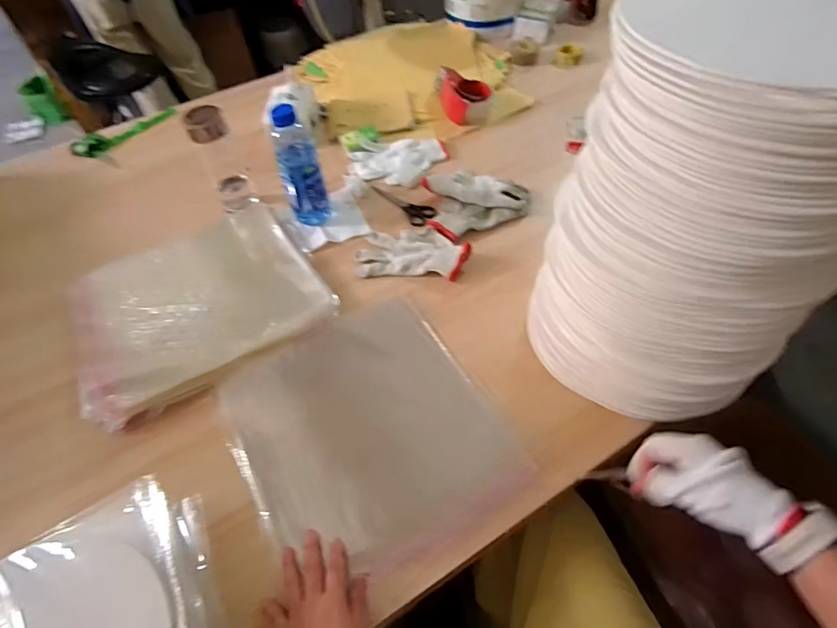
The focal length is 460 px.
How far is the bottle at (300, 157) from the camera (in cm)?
77.2
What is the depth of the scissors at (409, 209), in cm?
86.0
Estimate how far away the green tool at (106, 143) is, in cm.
107.3
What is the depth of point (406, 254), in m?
0.75
